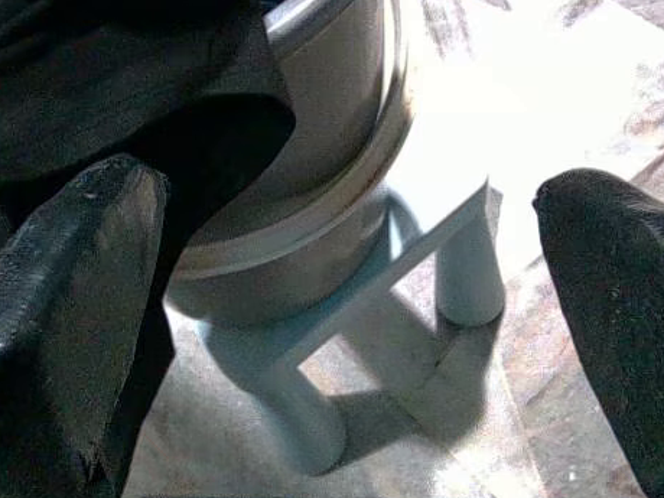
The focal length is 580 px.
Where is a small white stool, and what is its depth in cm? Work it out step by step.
Location: (443, 204)
Edge pixels: (259, 403), (488, 186)
Span in pixels = sqrt((488 - 259)**2 + (403 - 186)**2) = 315 px
True span ~ 27.9 cm
Distance = focal length * true span / span in pixels = 580 * 27.9 / 315 = 51.4 cm
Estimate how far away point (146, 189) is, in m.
0.095
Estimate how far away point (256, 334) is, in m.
0.475
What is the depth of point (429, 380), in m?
0.668
